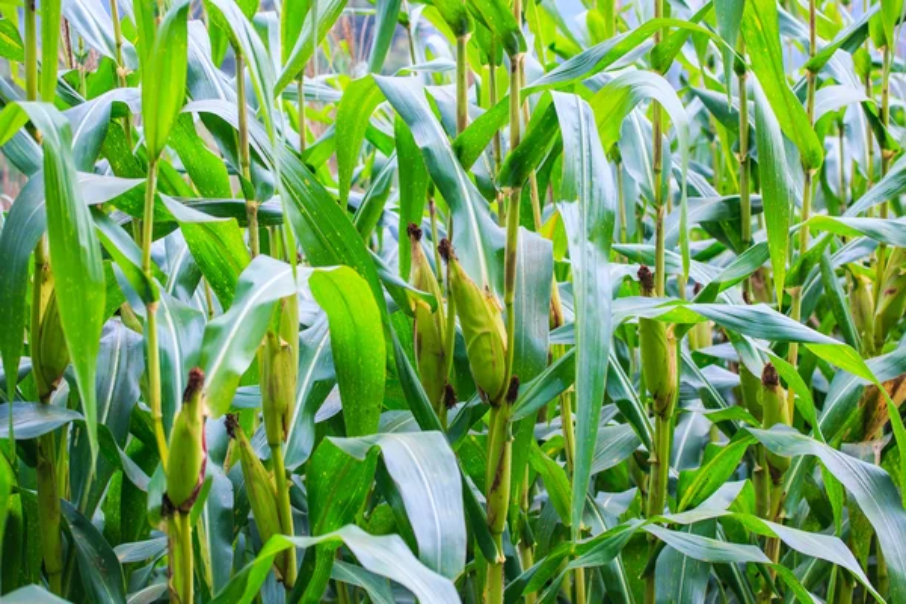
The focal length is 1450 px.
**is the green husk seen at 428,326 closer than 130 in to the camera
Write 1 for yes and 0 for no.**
1

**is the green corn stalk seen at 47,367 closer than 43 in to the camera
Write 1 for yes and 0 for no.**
0

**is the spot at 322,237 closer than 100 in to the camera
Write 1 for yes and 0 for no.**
1

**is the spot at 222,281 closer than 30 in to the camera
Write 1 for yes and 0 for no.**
0

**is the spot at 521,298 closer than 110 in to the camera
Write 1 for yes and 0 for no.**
1

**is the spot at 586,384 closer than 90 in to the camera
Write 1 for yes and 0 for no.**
1

